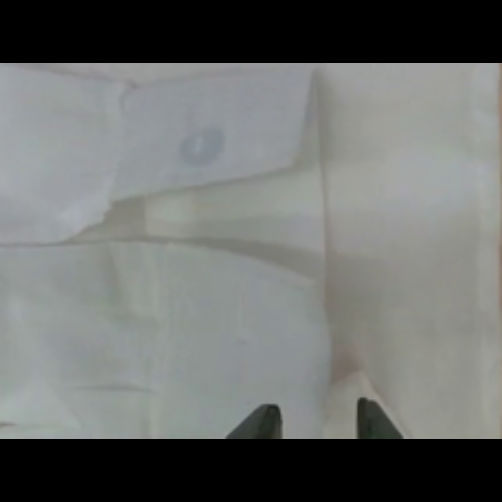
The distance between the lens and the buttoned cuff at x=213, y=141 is 186mm.
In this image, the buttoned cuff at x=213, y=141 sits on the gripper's left.
